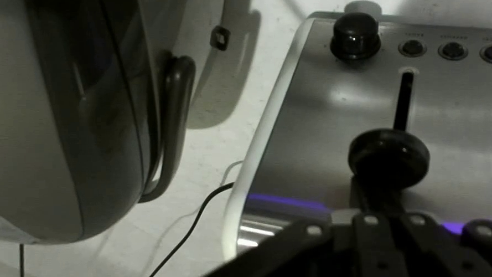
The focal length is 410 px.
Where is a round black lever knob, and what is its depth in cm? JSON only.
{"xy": [388, 153], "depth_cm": 16.1}
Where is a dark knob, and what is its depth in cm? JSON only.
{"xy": [356, 39], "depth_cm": 22.9}
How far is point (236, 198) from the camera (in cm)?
19.8
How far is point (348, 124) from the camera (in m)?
0.213
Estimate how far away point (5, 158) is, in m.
0.146
